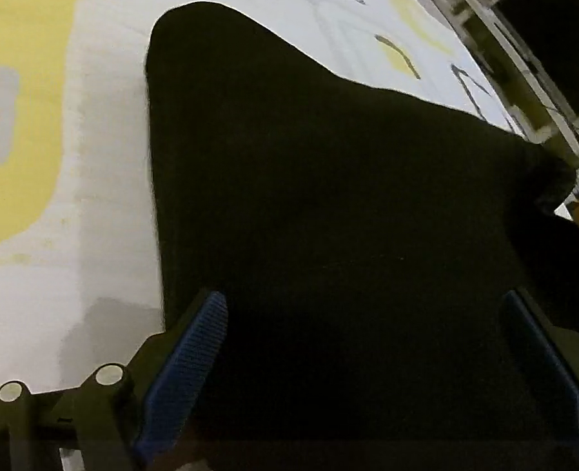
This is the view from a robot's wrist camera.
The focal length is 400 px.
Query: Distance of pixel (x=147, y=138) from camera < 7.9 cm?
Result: No
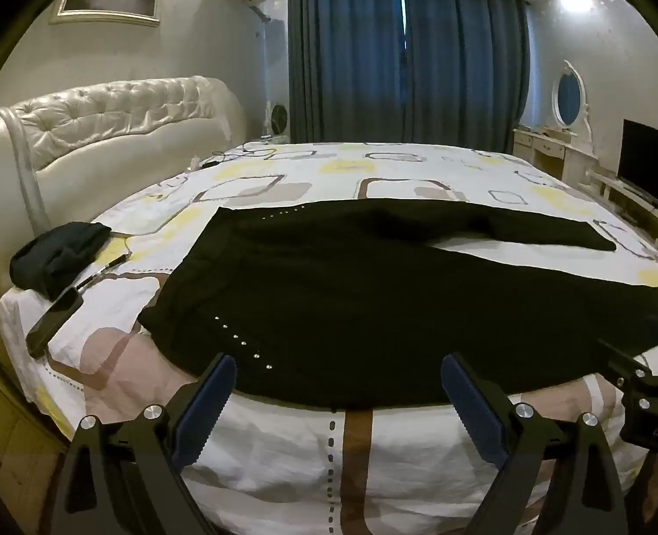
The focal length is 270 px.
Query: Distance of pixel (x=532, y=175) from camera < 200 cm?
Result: Yes
